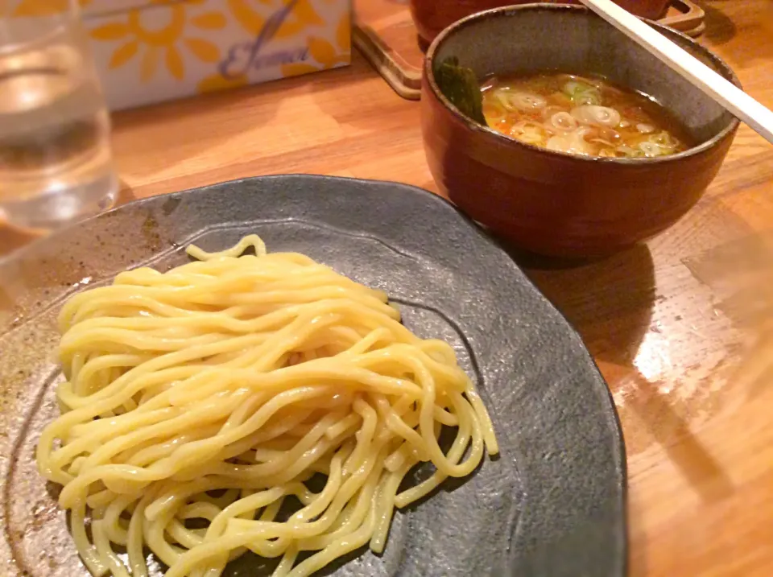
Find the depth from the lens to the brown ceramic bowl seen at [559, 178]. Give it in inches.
~16.5 in
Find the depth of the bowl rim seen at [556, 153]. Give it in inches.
~16.3 in
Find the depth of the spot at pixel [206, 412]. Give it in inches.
~15.7 in
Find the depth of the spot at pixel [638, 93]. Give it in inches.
~19.4 in
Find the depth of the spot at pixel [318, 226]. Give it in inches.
~18.8 in
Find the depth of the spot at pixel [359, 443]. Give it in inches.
~15.9 in
